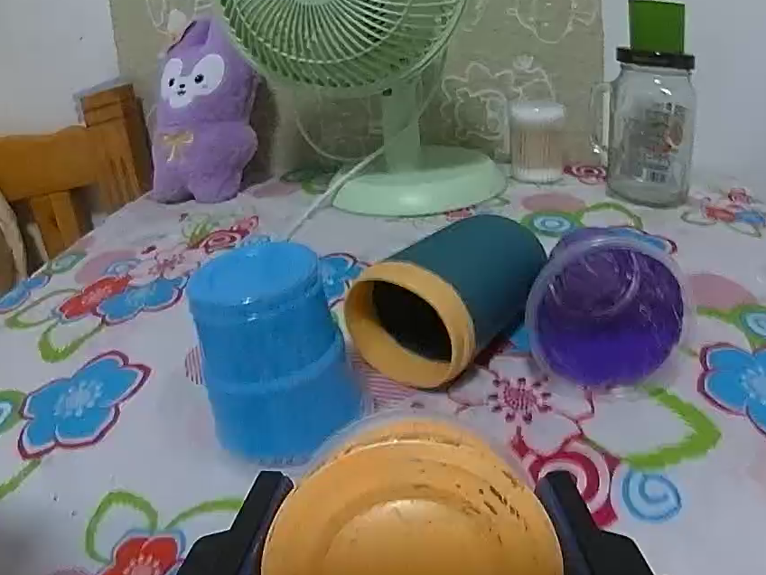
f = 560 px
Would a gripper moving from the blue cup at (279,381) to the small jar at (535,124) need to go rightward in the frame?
yes

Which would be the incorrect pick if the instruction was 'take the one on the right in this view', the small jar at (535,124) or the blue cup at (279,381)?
the blue cup

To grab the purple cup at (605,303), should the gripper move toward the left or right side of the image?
right

